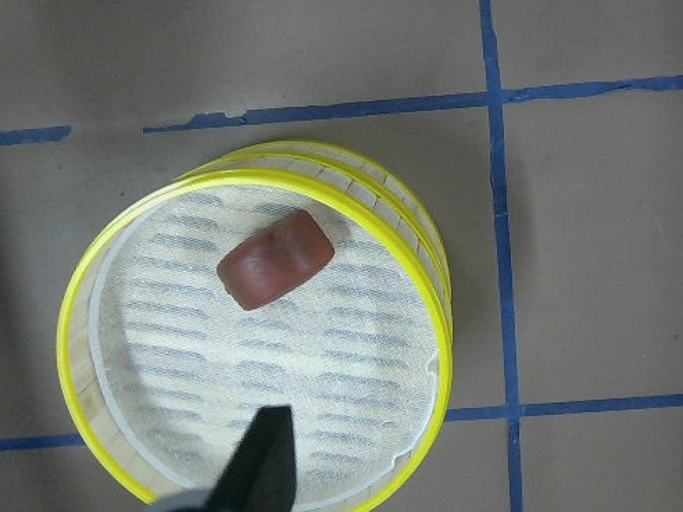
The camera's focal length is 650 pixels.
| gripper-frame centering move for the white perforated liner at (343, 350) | left 7 centimetres, down 7 centimetres |
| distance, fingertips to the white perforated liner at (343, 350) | 25 centimetres |
